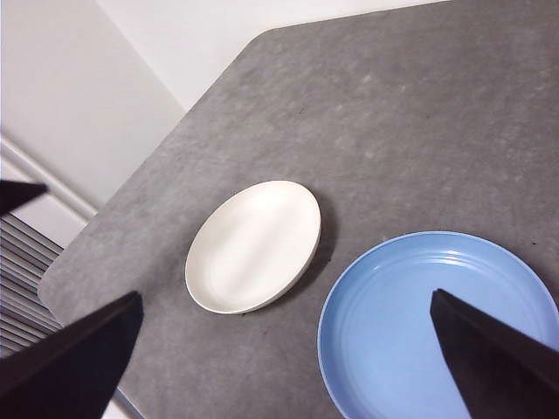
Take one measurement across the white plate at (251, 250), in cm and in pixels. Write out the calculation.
Actual span: about 19.5 cm
Edges: (198, 303), (310, 192)
Span in pixels = sqrt((310 - 198)^2 + (303 - 192)^2) = 158 px
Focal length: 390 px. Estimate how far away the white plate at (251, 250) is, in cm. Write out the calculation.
Distance = focal length * actual span / span in pixels = 390 * 19.5 / 158 = 48.1 cm
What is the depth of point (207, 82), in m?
1.263
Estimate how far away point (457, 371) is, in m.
0.107
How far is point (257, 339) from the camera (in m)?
0.439
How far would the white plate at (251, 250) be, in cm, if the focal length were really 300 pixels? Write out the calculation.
Distance = focal length * actual span / span in pixels = 300 * 19.5 / 158 = 37.0 cm
